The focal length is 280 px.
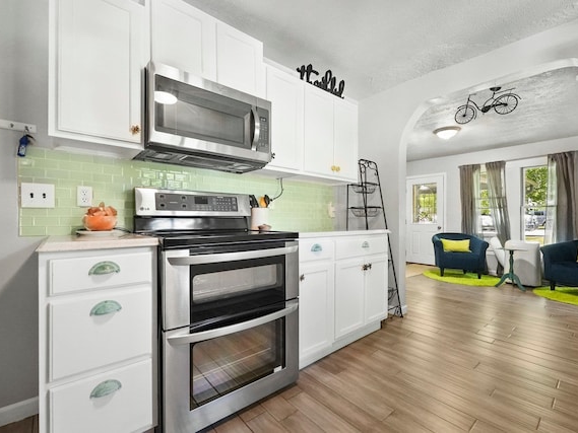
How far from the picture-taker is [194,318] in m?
1.37

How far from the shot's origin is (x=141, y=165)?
5.92 feet

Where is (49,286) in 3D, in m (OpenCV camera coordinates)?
(-0.92, 0.27, 1.07)

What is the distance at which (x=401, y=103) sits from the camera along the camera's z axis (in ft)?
10.4

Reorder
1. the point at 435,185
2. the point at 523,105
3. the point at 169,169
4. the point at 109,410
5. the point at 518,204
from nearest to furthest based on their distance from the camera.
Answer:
1. the point at 109,410
2. the point at 169,169
3. the point at 523,105
4. the point at 518,204
5. the point at 435,185

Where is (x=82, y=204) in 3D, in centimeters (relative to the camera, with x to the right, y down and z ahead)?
(-118, -7, 159)

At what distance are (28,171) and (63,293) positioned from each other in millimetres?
840

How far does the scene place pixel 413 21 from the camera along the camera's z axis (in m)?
2.15

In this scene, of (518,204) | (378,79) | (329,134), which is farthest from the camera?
(518,204)

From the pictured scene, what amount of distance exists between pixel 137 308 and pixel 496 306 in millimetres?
4073

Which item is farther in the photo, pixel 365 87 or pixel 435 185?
pixel 435 185

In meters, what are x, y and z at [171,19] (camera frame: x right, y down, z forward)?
(-0.67, -1.12, 1.60)

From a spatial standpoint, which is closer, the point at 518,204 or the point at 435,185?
the point at 518,204

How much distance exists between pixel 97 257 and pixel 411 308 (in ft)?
11.0

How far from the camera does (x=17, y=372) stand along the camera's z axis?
1.48m

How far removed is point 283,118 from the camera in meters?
2.19

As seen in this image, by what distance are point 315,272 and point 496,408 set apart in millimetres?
1257

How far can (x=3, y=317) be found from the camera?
57.2 inches

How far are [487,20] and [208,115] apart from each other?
2.18m

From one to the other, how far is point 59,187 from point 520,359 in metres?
3.35

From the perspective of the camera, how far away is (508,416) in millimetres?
1553

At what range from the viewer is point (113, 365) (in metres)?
1.20

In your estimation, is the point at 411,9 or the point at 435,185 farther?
the point at 435,185
